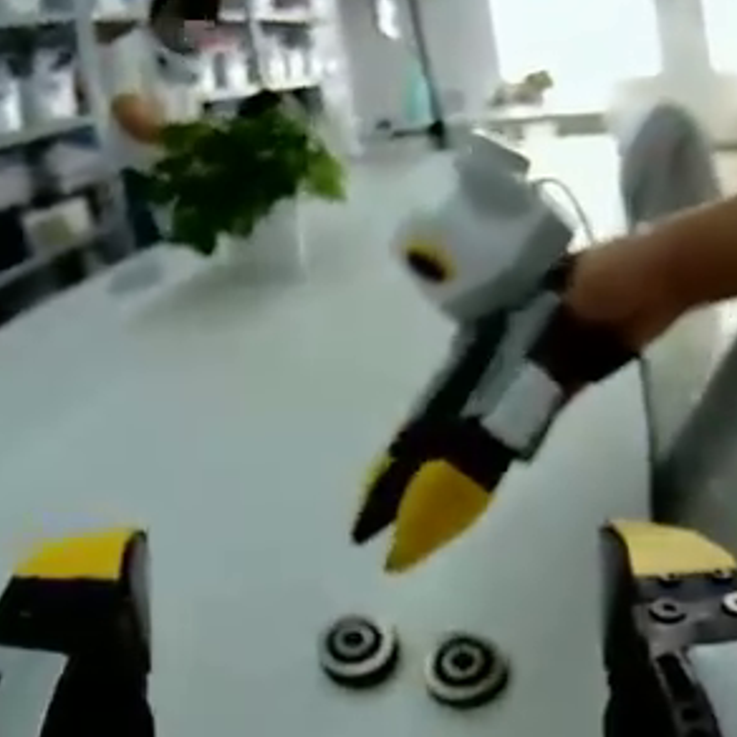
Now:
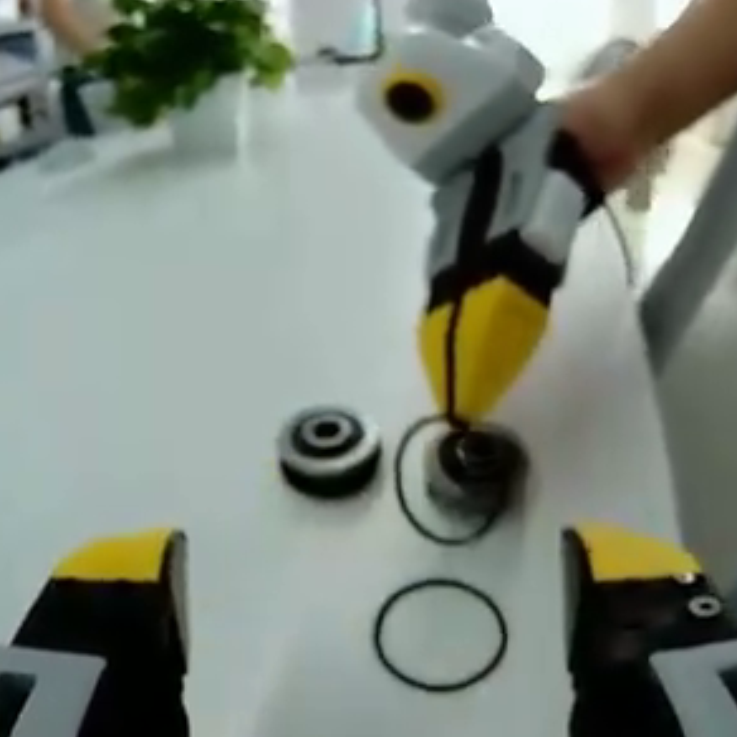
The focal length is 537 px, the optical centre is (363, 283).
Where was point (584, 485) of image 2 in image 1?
[562, 679]
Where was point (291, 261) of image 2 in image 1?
[342, 431]
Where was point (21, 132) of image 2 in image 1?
[91, 224]
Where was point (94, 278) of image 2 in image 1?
[167, 444]
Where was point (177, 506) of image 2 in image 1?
[243, 685]
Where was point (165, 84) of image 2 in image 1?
[221, 214]
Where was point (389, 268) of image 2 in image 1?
hidden
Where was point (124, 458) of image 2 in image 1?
[201, 640]
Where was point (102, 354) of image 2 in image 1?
[178, 535]
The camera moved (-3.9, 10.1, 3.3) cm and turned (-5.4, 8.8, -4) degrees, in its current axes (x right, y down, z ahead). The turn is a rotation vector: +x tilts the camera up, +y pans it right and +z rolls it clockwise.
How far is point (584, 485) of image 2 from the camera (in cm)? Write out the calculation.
Same point in image 1: (562, 679)
Lens distortion: too large to triangulate
Depth by eye ~ 20.1 cm
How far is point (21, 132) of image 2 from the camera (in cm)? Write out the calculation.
Same point in image 1: (91, 224)
Lens distortion: too large to triangulate
Depth by eye ~ 221.1 cm
